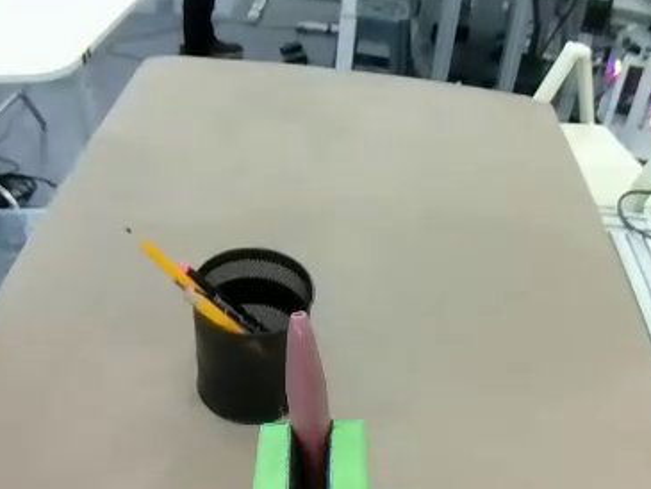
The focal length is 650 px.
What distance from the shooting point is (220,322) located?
1.288 feet

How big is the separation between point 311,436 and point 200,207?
52.6 centimetres

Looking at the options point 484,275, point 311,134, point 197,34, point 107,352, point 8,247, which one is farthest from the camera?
point 197,34

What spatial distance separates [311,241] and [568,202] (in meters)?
0.32

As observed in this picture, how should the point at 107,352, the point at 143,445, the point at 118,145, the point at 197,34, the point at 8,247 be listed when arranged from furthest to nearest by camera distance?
1. the point at 197,34
2. the point at 8,247
3. the point at 118,145
4. the point at 107,352
5. the point at 143,445

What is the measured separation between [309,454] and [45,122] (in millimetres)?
2746

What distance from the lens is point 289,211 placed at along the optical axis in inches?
25.73

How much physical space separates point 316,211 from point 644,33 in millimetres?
2641

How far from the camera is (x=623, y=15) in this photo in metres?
2.93

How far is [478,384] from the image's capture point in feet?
1.65

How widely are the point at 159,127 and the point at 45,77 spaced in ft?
0.85

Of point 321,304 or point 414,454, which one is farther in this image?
point 321,304

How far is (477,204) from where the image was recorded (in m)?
0.69

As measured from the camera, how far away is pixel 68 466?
411 mm

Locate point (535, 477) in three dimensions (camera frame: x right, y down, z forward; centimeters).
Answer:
(15.6, 16.9, 43.7)

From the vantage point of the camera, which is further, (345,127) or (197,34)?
(197,34)

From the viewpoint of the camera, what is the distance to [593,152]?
1.24 metres

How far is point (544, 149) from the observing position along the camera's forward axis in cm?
81.0

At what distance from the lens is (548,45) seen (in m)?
2.85

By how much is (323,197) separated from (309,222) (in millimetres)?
45

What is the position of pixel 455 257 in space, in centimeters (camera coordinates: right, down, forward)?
(12.7, 1.2, 62.0)

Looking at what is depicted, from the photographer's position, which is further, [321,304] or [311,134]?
[311,134]

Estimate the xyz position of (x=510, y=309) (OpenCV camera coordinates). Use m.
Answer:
(0.170, 0.058, 0.572)
